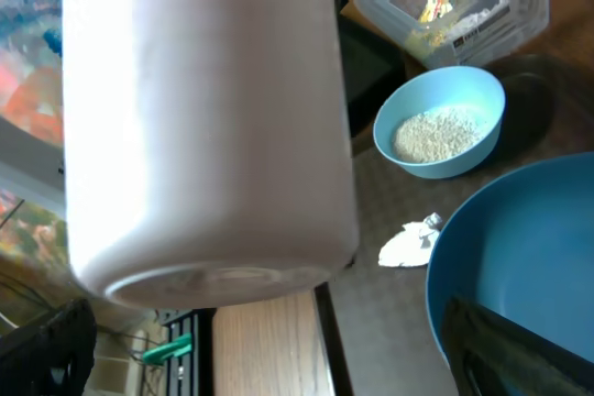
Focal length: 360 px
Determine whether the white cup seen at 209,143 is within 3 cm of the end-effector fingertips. no
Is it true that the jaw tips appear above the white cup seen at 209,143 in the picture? no
